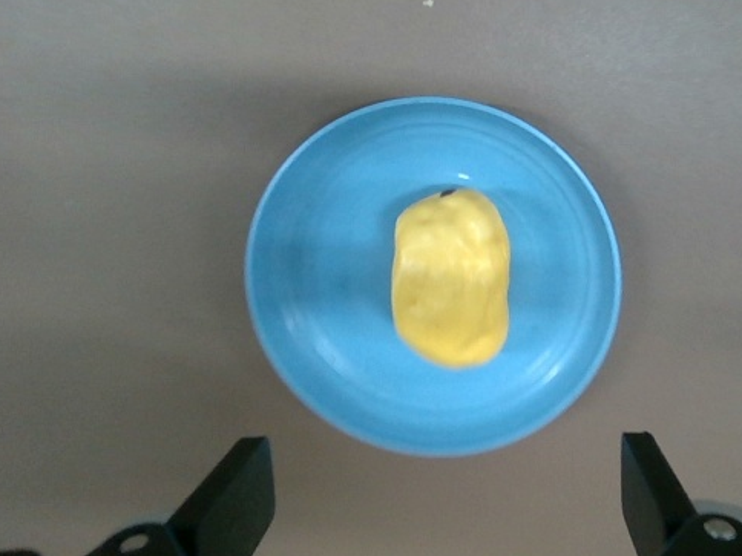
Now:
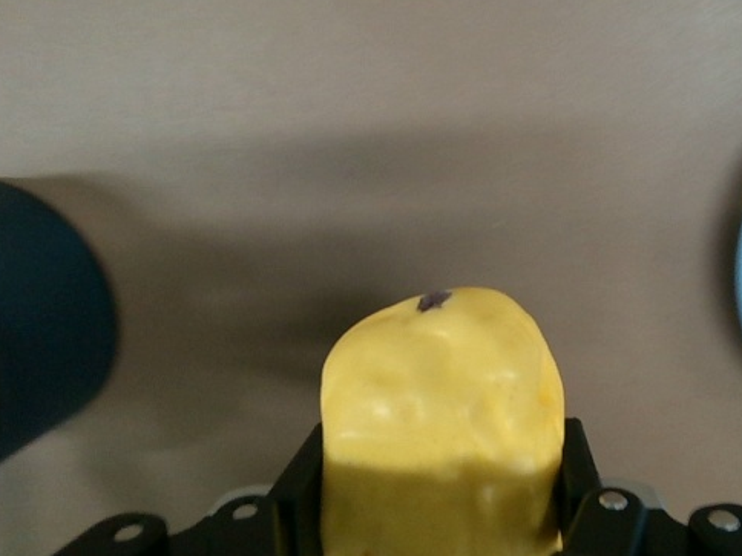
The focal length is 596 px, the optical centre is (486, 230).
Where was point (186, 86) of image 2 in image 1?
out of view
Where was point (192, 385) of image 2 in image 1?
out of view
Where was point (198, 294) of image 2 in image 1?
out of view
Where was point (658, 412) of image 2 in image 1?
[204, 389]
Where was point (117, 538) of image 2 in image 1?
on the gripper
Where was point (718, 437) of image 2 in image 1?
[254, 416]
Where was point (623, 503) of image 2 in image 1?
on the gripper
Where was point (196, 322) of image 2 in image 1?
out of view
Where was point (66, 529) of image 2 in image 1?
out of view
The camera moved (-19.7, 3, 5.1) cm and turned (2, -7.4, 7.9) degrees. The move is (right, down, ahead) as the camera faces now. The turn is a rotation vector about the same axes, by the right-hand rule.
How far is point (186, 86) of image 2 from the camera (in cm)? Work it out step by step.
Same point in image 1: out of view, so can't triangulate
Depth ~ 31.0 cm
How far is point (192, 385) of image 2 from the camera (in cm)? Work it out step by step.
Same point in image 1: out of view, so can't triangulate
Depth ~ 34.7 cm
